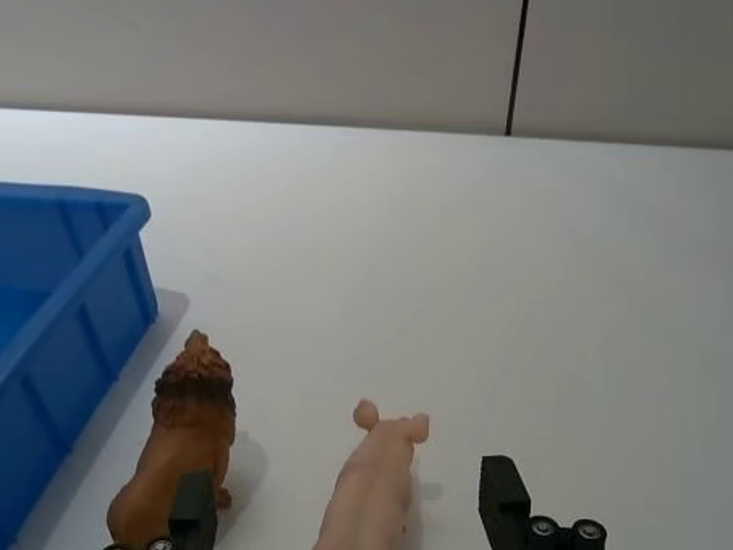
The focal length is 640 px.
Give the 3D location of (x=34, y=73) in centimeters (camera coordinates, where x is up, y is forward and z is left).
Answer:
(18.5, 57.8, 30.4)

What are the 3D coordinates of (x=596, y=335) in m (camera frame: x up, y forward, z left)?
(-0.033, 0.348, -0.123)

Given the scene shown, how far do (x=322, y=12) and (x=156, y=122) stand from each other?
0.175 meters

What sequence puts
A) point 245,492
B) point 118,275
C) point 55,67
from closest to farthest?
point 245,492
point 118,275
point 55,67

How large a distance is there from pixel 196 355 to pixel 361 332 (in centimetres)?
12.7

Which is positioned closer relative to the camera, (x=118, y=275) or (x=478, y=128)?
(x=118, y=275)

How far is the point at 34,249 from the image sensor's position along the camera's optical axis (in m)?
0.358

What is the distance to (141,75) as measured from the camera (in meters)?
0.563

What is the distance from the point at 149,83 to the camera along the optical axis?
0.566m

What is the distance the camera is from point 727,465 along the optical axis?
0.283 metres

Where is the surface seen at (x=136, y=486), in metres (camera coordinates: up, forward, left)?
(-0.075, 0.217, 0.081)

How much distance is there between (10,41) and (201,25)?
18.5 cm

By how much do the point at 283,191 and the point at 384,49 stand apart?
0.145 meters

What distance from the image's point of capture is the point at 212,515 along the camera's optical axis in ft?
0.532

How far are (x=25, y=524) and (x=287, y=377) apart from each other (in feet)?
0.451

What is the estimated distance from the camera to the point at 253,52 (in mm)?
537

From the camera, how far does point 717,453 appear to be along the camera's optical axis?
288mm

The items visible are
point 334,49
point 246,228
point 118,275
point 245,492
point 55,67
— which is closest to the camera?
point 245,492

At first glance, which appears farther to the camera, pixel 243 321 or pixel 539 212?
pixel 539 212

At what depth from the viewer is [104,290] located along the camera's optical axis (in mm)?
304

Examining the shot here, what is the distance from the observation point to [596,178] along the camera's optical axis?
47.2cm

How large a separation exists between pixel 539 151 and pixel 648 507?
307 millimetres

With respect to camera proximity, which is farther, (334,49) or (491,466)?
(334,49)
